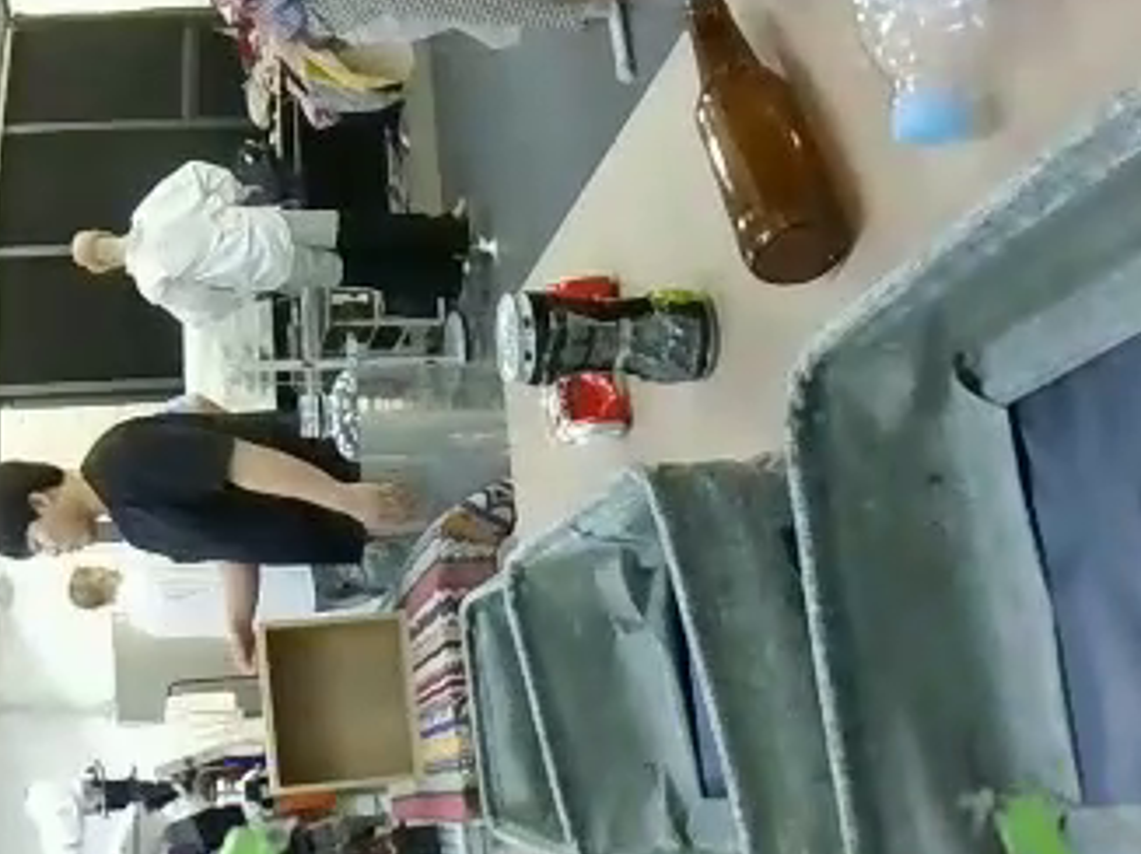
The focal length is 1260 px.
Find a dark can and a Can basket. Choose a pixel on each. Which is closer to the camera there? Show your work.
Dark can: pixel (607, 334), depth ≈ 75.8 cm
Can basket: pixel (894, 589), depth ≈ 49.3 cm
Compare the depths: 49.3 < 75.8
Closer to the camera: Can basket
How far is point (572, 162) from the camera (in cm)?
391.1
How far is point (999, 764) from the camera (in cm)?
47.9
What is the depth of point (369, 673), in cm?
285.0
